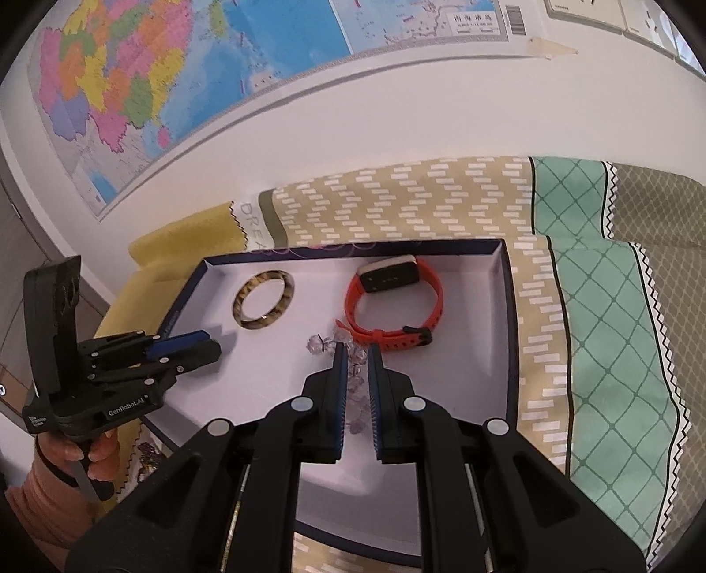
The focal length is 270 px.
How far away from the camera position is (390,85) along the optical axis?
0.612ft

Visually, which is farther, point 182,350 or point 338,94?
point 338,94

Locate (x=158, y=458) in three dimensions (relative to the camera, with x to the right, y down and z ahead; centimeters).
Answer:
(-17.6, 15.7, 15.5)

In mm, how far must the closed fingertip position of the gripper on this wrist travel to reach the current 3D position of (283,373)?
78

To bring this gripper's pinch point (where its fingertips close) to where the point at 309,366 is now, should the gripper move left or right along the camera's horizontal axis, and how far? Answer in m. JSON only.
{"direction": "left", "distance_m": 0.032}

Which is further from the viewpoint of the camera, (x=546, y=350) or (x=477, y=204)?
(x=477, y=204)

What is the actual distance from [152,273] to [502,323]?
528mm

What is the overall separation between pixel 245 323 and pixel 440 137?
238mm

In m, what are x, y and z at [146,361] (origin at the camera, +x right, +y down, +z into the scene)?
(-0.177, 0.066, 0.172)

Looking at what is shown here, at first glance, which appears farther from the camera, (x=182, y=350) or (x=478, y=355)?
(x=182, y=350)

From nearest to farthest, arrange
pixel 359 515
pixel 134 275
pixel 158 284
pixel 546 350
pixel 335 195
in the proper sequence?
1. pixel 359 515
2. pixel 546 350
3. pixel 335 195
4. pixel 158 284
5. pixel 134 275

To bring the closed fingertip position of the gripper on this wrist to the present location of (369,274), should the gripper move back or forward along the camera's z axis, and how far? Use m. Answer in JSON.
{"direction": "forward", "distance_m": 0.056}

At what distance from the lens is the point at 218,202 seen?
34.1cm

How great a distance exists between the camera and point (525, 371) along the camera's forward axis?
0.421 feet

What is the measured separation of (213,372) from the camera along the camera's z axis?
0.656ft

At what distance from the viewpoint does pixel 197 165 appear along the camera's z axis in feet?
0.97

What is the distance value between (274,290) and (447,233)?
0.567ft

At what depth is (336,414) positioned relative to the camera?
3.04 inches

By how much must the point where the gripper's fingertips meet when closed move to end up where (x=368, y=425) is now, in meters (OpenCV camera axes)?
(0.006, 0.044, 0.010)

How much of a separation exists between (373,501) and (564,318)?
155 millimetres

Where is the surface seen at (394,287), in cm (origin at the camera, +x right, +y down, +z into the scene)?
(2.8, 0.3, 19.3)

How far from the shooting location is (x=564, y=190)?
0.600 feet

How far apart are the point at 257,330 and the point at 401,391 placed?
0.16 metres

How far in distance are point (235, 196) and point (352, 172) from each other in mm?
174

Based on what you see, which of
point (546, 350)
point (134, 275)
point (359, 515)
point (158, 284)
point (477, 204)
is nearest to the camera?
point (359, 515)

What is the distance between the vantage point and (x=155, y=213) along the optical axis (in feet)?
1.29

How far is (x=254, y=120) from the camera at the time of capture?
0.24 meters
